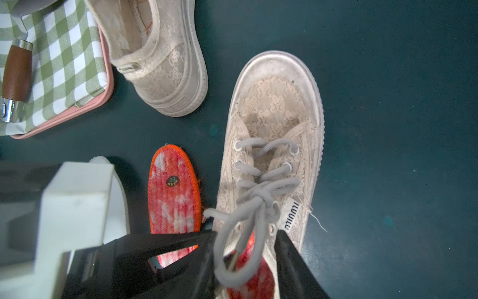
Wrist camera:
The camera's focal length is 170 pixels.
How far left or right of the fingertips is the printed tongue tag at (x=291, y=208)? Use mm.
41 to the right

In which lateral direction, left or right, does the pink tray at (x=73, y=111) sit relative to the gripper?
left

how far ahead of the gripper tips is the printed tongue tag at (x=291, y=208) along its axis
Use mm.
43

how far is the pink tray at (x=73, y=111) in front of gripper along the direction its pointing
Use mm.
182

